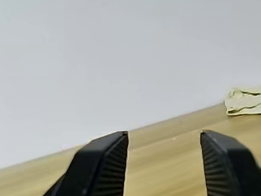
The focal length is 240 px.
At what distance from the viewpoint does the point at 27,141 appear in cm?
60.5

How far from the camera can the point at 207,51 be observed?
0.618m

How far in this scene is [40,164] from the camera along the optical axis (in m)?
0.575

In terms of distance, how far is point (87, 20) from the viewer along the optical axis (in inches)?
22.37

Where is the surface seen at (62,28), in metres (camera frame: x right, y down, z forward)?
(-0.146, -0.151, 0.565)

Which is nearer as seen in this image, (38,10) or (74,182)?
(74,182)

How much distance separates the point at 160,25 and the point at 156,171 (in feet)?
1.167

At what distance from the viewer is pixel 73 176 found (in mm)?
66

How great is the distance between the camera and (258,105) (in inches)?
21.95

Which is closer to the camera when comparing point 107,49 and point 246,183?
point 246,183

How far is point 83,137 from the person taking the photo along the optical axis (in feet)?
2.048

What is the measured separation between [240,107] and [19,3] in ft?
1.778

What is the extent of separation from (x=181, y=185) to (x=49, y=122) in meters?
0.379

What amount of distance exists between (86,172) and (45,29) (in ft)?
1.804

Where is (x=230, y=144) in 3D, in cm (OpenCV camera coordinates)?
(3.2, 1.5, 7.4)

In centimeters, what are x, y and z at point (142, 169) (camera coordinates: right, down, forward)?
(2.1, 12.1, 40.7)

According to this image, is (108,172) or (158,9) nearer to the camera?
(108,172)

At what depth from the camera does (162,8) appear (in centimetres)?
58.5

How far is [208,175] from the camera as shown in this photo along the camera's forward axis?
83 mm

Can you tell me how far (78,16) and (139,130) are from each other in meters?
0.300

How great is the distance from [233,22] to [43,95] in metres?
0.498
